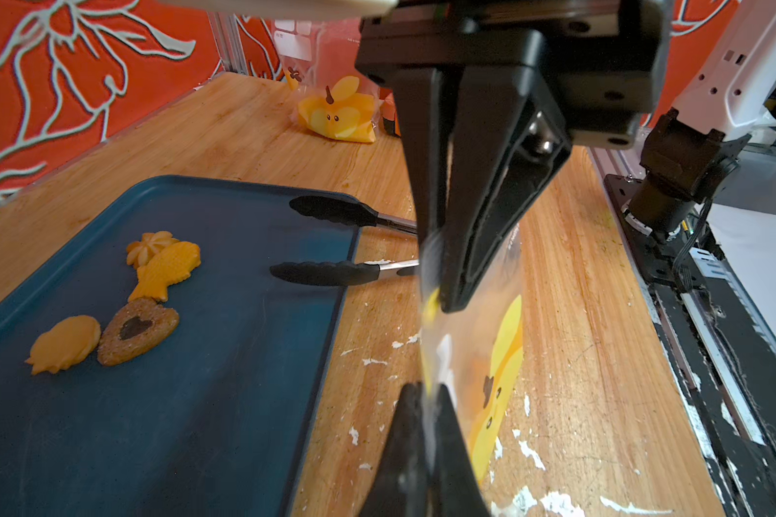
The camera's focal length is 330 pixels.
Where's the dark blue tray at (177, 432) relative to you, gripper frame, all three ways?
left: 17cm; down: 14cm; forward: 8cm
